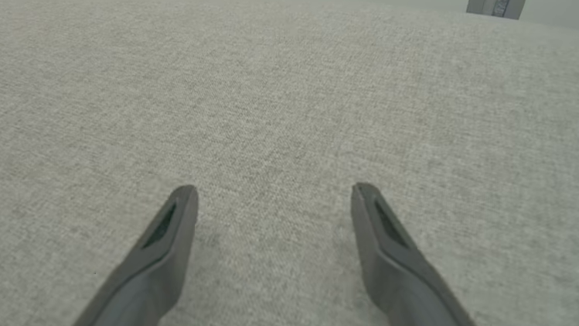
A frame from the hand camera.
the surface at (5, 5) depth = 11.1 inches.
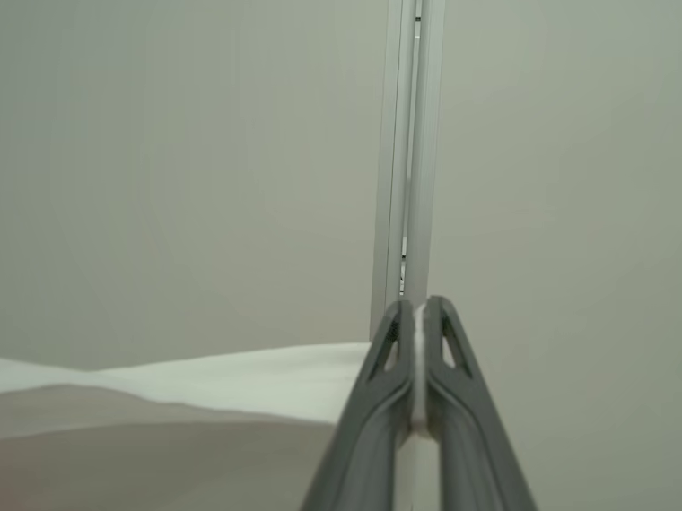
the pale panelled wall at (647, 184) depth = 18.9 inches.
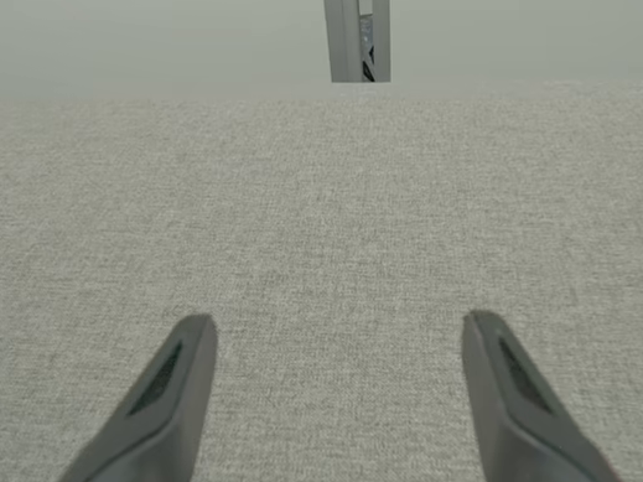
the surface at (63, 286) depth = 8.9 inches.
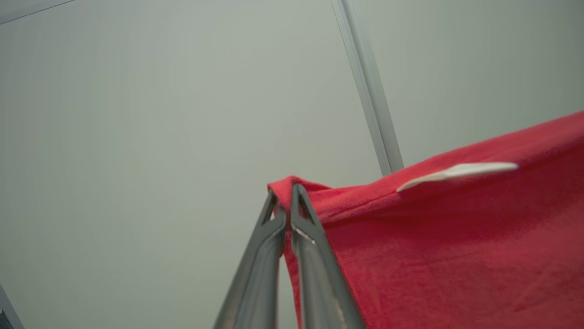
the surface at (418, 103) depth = 23.7 inches.
